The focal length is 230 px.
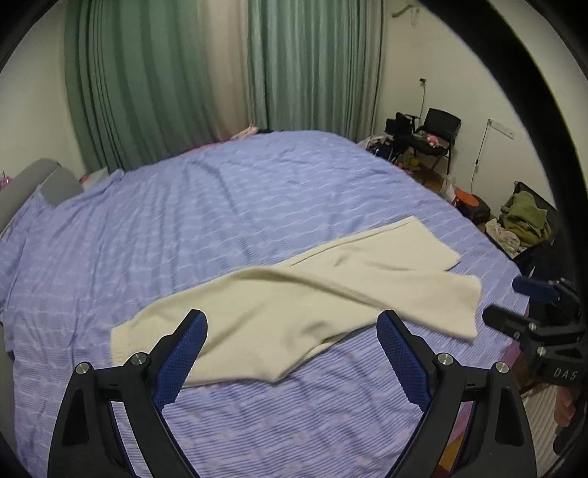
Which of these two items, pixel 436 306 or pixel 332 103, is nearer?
pixel 436 306

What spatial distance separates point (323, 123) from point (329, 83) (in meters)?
0.464

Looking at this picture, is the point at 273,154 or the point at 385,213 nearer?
the point at 385,213

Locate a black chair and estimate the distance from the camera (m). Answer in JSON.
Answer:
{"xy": [438, 135], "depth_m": 1.877}

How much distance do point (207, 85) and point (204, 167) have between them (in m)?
1.212

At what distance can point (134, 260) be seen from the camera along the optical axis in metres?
0.541

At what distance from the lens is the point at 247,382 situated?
34.6 cm

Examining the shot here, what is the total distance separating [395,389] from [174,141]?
7.562 ft

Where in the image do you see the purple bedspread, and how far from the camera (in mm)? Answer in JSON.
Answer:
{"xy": [220, 205], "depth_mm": 730}

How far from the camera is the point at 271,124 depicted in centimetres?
205.7

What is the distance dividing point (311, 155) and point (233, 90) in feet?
4.232

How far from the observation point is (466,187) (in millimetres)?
1805

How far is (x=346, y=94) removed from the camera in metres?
2.088

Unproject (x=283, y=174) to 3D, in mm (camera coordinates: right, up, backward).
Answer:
(-42, 270, -921)

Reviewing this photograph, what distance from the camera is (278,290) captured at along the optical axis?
19.04 inches

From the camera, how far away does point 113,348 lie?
0.319 metres

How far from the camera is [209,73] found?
1.507 metres

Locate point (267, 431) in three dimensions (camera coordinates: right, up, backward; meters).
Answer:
(-0.043, -0.320, -0.278)

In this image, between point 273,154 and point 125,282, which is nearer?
point 125,282
